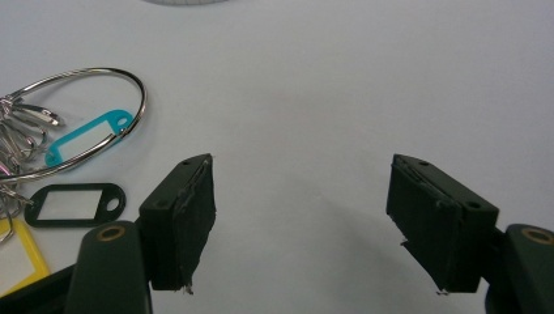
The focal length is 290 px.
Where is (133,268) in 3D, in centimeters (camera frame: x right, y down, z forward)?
(-2.7, 2.1, 5.4)

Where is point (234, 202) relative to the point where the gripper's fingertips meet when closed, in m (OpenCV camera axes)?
(-0.029, 0.015, 0.023)

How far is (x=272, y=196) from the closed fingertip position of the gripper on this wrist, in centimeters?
2.8

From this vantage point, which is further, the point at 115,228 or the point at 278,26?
the point at 278,26

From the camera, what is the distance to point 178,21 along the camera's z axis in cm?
20.3

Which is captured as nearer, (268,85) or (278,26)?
(268,85)

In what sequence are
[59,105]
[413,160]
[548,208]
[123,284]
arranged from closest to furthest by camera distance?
1. [123,284]
2. [413,160]
3. [548,208]
4. [59,105]

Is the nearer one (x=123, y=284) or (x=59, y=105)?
(x=123, y=284)

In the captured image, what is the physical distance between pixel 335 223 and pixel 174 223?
0.268ft

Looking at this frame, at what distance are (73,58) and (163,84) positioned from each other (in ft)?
0.244

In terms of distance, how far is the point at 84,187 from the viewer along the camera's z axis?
141mm

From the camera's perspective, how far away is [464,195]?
6.8cm

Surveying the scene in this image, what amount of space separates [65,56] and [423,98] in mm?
232

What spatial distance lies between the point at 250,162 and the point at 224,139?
2.1cm

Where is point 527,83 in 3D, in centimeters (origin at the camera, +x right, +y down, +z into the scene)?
(14.1, -4.1, 15.8)

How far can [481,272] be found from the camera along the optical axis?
67 mm

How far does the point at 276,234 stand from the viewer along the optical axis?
5.00 inches

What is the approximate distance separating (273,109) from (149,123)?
0.233 feet

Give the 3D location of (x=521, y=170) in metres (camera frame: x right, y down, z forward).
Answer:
(0.117, 0.007, 0.134)

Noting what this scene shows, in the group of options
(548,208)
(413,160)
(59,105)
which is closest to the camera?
(413,160)

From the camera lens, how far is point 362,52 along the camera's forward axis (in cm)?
17.7

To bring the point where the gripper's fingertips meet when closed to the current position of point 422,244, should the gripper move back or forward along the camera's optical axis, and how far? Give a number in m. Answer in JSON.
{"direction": "back", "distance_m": 0.035}

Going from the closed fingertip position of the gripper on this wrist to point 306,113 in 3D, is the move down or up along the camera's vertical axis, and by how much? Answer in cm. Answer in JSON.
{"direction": "up", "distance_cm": 3.1}

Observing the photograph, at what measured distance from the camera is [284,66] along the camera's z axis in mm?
175

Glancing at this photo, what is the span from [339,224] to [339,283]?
0.080ft

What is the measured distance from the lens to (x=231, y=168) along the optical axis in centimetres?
14.4

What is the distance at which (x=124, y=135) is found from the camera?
145 mm
